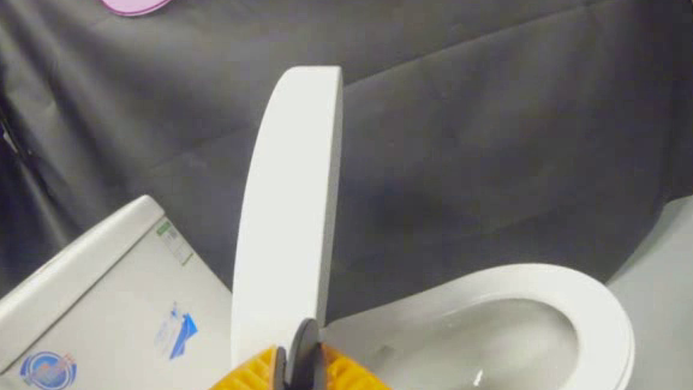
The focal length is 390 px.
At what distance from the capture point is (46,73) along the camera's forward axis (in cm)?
61.3

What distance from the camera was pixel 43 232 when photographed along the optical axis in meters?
0.553

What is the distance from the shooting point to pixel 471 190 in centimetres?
73.5

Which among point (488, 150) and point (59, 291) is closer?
point (59, 291)

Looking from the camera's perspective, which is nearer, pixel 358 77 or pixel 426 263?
pixel 358 77

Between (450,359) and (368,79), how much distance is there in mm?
523

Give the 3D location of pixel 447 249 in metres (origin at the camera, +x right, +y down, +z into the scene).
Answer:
(0.210, 0.126, 0.790)

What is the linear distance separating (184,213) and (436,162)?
20.87 inches

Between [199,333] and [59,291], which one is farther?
[199,333]

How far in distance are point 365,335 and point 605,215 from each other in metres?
0.610

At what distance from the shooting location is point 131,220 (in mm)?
422

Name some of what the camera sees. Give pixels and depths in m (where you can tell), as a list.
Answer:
- open bowl (481, 360): 0.413 m
- tank (96, 318): 0.297 m
- floor (661, 257)
- lid (288, 210)
- seat (577, 354): 0.323 m

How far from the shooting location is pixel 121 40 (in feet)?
2.096

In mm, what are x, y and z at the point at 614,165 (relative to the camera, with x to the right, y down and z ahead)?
(565, -73, 687)

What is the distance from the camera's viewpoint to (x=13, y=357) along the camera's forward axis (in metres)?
0.194

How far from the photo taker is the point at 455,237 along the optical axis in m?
0.778

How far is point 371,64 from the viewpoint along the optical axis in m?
0.653

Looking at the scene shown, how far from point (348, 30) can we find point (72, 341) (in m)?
0.650
